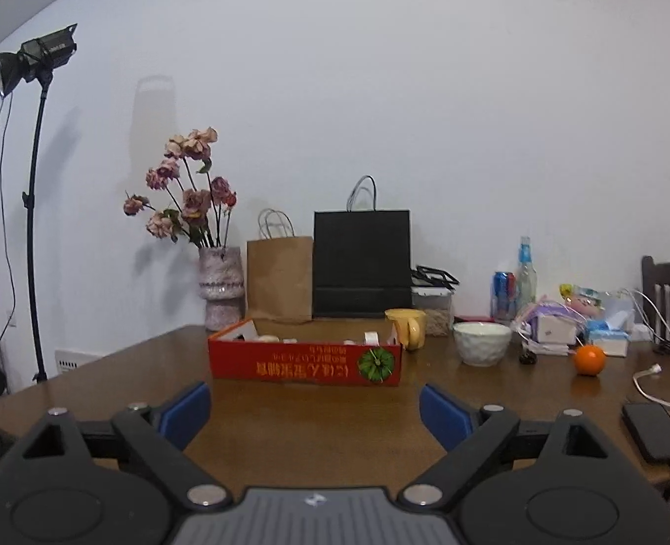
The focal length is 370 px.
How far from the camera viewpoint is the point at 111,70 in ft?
3.786

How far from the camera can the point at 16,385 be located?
1.329 meters

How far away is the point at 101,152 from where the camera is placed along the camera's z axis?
1172 millimetres

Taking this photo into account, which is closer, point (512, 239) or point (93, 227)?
point (512, 239)

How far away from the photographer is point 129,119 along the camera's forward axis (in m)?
1.148

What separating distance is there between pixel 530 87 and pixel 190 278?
1275 millimetres

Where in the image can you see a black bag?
(361,261)

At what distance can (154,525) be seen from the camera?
0.041m

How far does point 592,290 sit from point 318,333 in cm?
81.1

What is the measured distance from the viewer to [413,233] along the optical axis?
1033 millimetres

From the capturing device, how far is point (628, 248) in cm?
92.6

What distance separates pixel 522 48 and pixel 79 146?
1706 mm

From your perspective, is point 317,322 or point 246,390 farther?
point 317,322

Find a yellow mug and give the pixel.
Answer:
[407, 328]

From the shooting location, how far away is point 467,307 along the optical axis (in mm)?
1021

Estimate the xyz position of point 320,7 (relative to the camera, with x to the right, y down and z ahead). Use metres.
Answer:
(-0.035, -0.922, 1.030)

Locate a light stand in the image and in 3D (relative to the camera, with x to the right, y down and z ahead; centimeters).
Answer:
[30, 200], at (-94.0, -24.8, 83.8)

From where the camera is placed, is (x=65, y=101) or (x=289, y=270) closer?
(x=289, y=270)

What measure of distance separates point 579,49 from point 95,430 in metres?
1.513

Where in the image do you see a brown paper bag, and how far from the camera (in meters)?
(279, 276), 1.025 meters

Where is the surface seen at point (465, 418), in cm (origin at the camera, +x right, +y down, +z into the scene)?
(3.8, 4.2, 9.6)
